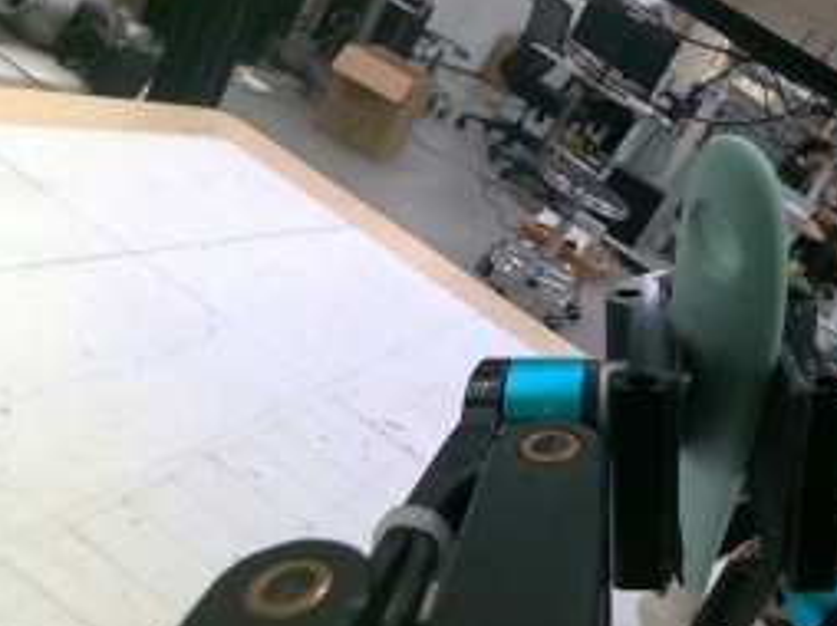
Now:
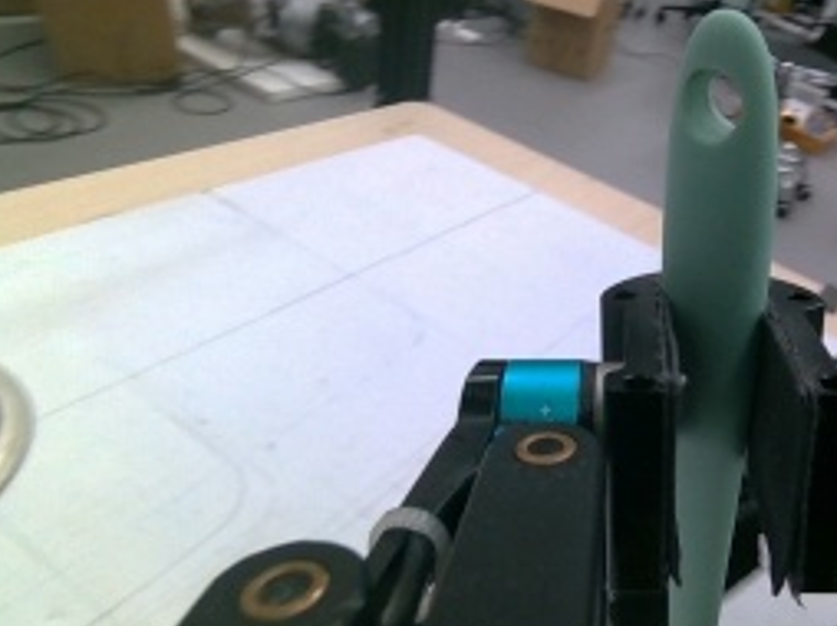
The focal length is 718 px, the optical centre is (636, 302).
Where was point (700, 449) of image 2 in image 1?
moved
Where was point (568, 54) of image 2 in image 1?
[363, 131]
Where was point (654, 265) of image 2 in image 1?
[467, 318]
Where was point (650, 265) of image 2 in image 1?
[463, 318]
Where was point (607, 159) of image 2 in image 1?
hidden
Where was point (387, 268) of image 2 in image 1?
[178, 255]
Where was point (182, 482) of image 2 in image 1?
out of view
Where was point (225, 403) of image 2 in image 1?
out of view
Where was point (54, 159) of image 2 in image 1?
out of view
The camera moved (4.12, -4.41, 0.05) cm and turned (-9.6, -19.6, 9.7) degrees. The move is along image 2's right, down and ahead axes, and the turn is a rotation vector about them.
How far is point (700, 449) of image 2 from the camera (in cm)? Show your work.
Match in image 1: it moved, so can't triangulate
Depth: about 10.1 cm
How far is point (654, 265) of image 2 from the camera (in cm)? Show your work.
Match in image 1: (467, 318)
Lens distortion: small
Without the rotation = (467, 318) rotated by (9.6, 19.6, -9.7) degrees = (710, 204)
Shift in y = 204 - 265 = -61 px
Pixels from centre = 204 - 302 = -98 px
Depth = (focal length * move down - pixels from centre * move ahead) / shift = (718 * (-4.41) - (-98) * 0.05) / (-61) = (-3166.38 - (-4.9)) / (-61) = -3161.48 / (-61) = 51.8 cm
